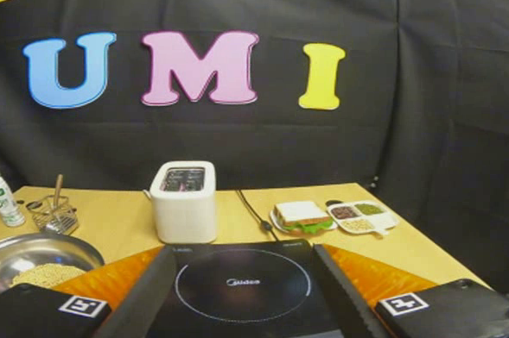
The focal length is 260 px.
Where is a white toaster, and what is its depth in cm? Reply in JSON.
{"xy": [183, 202], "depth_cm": 45.9}
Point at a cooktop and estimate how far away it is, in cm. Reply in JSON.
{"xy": [241, 303], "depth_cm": 30.6}
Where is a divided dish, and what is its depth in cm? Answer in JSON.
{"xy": [362, 217], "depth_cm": 59.8}
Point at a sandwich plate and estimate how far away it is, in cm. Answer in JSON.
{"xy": [302, 217], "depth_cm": 54.7}
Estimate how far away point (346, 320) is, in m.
0.080
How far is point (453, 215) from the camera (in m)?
0.704
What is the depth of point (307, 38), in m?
0.771
